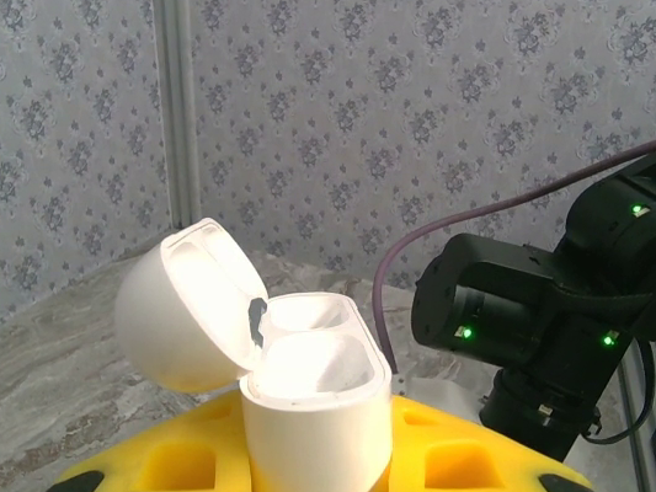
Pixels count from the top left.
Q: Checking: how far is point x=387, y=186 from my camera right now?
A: Maybe 29.4 in.
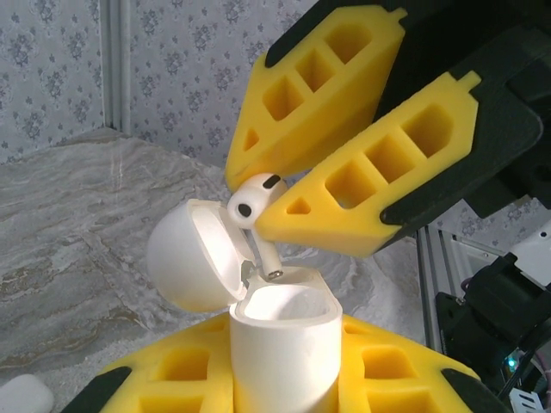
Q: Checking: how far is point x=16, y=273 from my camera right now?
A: Maybe 15.2 in.
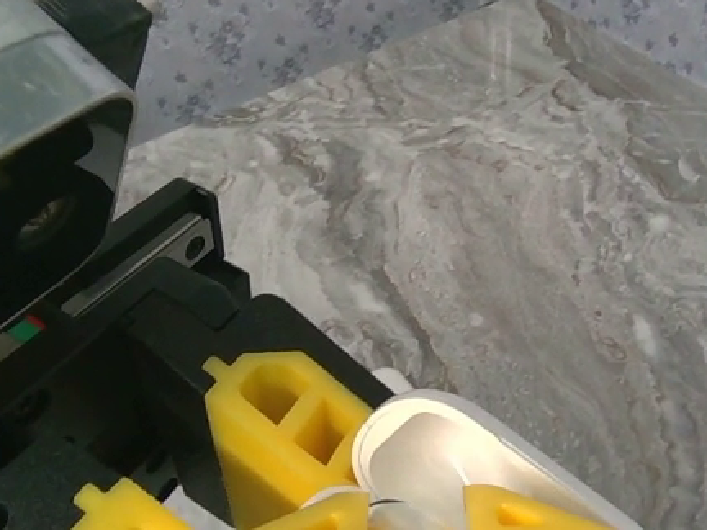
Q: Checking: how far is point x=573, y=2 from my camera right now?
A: Maybe 28.5 in.
